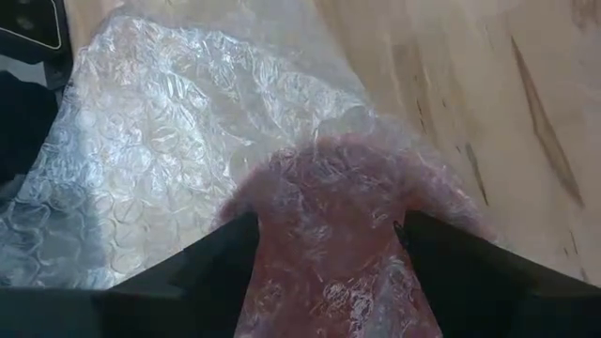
**Question:** If you want to line up with the bubble wrap at 218,123, is it a left or a right move?
**Answer:** left

**Question:** How far in front of the end effector tip, along its axis, is the bubble wrap at 218,123 (cm)?
**Answer:** approximately 9.6 cm

**Question:** Going by the picture from the wrist, should the gripper shift up or shift down to point at the bubble wrap at 218,123?
**Answer:** up

